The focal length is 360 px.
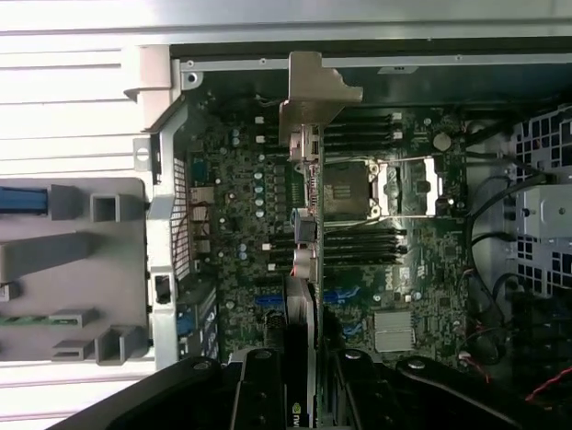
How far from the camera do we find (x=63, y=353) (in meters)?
0.393

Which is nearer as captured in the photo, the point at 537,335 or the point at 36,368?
the point at 537,335

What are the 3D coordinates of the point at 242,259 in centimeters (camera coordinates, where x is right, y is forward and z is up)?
(-4.7, 39.3, -4.8)

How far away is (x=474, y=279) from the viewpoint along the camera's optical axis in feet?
1.348

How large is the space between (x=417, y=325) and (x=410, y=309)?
0.065 feet

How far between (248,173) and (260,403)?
0.332m

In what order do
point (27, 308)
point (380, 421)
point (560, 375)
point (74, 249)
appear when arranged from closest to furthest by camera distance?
1. point (380, 421)
2. point (560, 375)
3. point (74, 249)
4. point (27, 308)

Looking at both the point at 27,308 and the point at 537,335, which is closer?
the point at 537,335

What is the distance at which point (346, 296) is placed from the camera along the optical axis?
1.288 feet

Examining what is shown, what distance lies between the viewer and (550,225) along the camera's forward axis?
329mm

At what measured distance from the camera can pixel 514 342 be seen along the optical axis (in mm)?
367

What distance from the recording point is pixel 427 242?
0.407 metres

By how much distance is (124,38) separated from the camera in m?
0.409

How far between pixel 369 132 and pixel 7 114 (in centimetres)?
40.9

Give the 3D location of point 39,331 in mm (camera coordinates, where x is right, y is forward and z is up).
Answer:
(-282, 409, -134)

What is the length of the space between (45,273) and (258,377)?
0.414 m

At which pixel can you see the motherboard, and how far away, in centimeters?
[236, 223], 39.6 centimeters

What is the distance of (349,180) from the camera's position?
400mm
